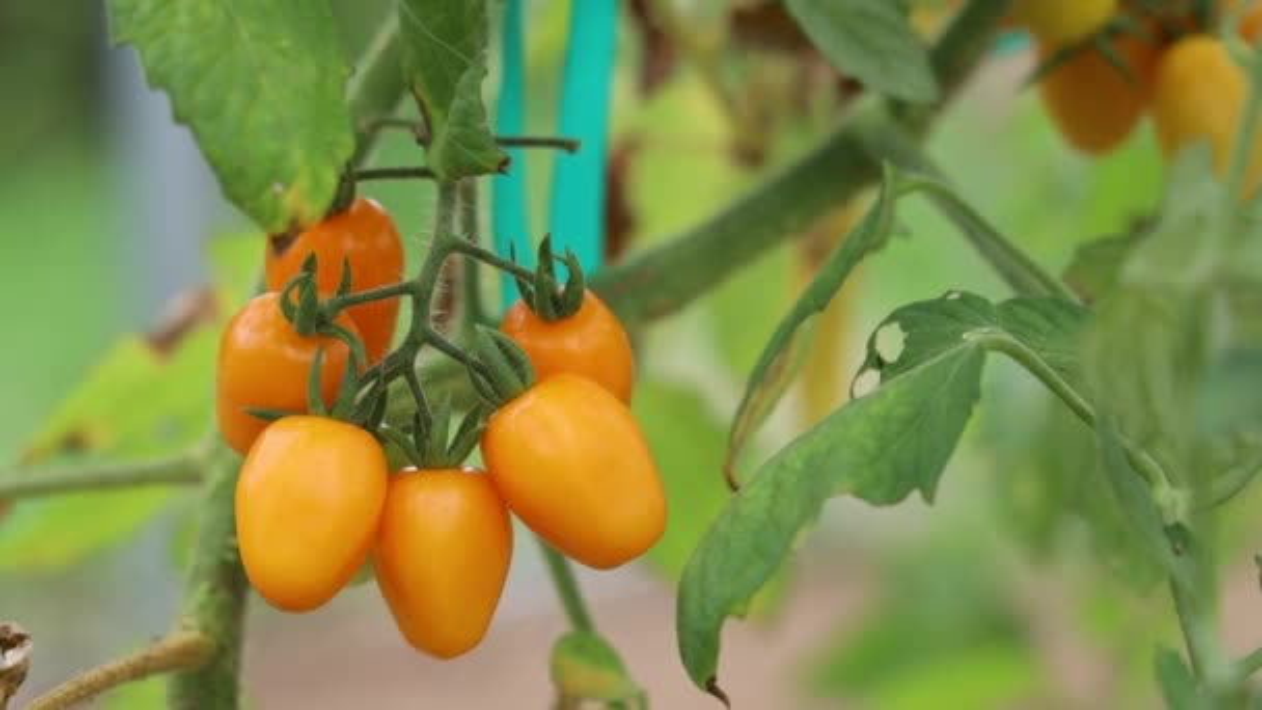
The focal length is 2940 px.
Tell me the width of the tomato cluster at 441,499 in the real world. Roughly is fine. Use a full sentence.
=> Measured across, the tomato cluster at 441,499 comes to 0.08 metres.
